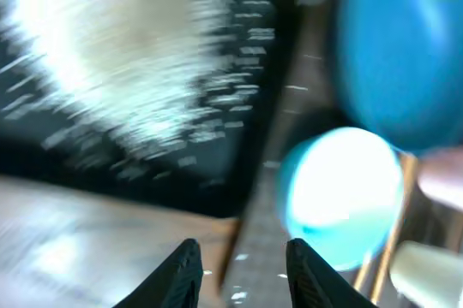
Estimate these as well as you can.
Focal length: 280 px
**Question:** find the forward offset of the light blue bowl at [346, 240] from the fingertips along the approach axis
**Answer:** 12.8 cm

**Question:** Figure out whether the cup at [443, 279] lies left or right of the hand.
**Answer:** right

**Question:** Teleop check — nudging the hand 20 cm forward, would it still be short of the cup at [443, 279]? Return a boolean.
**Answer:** false

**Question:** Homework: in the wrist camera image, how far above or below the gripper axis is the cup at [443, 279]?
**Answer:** down 16.6 cm

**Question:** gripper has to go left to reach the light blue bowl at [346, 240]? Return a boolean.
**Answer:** false

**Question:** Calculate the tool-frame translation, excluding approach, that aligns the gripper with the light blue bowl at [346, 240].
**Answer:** right 10.0 cm and down 11.6 cm

